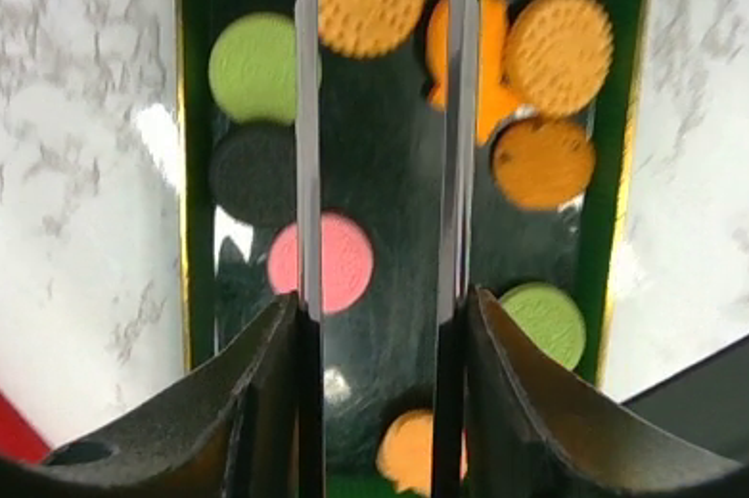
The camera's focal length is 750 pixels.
Trimming the image upward from its lower edge, which of the orange cookie @ <560, 43> or the green cookie @ <543, 311> is the last to be trimmed off? Answer: the orange cookie
Suppose the picture is spun 180°: on which side of the pink cookie @ <347, 263> does the green cookie @ <543, 311> land, left or right? Answer: left
Would shifting the pink cookie @ <347, 263> to the left, in the camera's view, reduce its clearance from the green cookie @ <543, 311>? Answer: no
Suppose you tipped the photo onto its side so its top edge faced right. Which of the orange cookie @ <560, 43> or the pink cookie @ <347, 263> would sit nearer the right edge? Answer: the orange cookie
